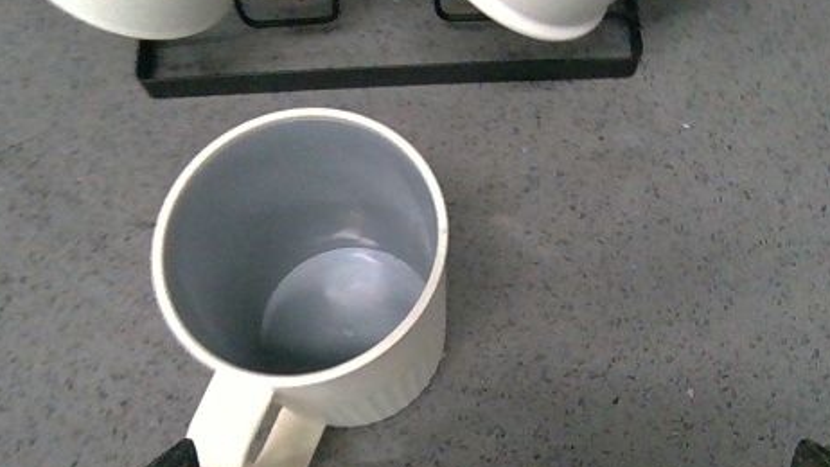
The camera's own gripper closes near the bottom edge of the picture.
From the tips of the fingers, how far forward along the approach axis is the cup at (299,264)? roughly 0.188 m
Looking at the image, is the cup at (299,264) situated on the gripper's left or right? left
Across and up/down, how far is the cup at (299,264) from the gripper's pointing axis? left by 0.060 m; down by 0.066 m
